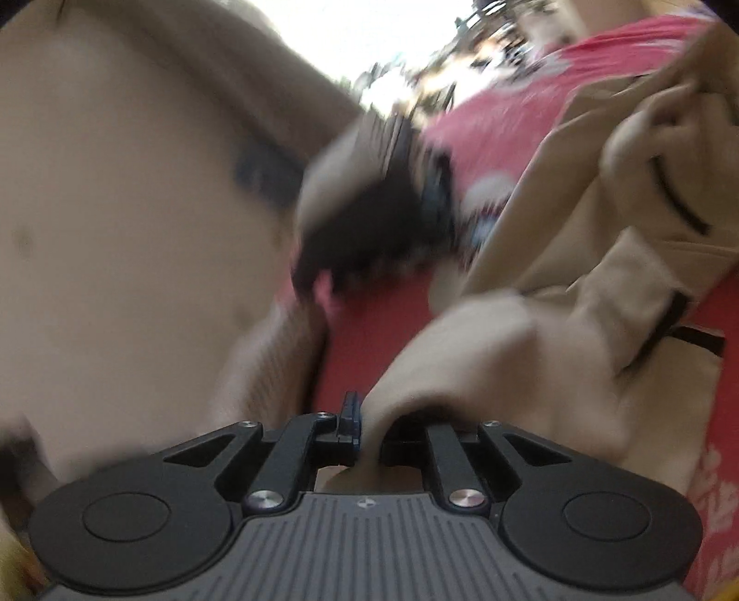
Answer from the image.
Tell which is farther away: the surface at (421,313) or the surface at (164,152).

The surface at (164,152).

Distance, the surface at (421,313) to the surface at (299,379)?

About 22 cm.

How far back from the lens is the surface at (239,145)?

About 163 cm.

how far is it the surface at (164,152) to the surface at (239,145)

About 43 cm.

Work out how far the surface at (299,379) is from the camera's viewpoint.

About 53 cm.

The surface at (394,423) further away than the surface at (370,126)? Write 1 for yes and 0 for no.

0

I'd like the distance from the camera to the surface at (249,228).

About 168 cm.

